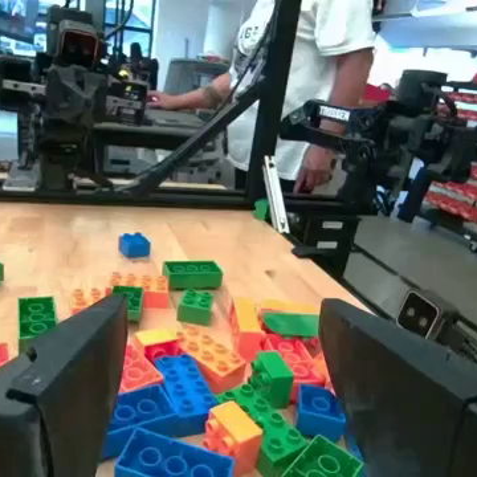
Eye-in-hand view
Does reaching the orange block at <232, 431> mean moving the hand left or right? -> right
Tell me the horizontal and vertical moves to align the end effector with the long blue block at <191, 396>. In millimetres, please. No need to be exact. -> left: 10 mm / down: 150 mm
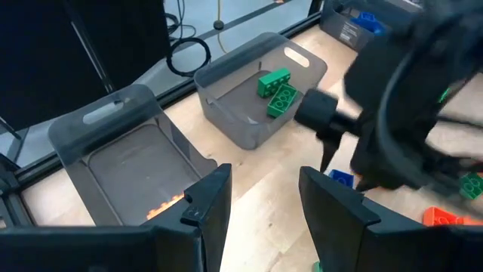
Does reaching the green block at <270, 81> mean moving the hand left or right? -> right
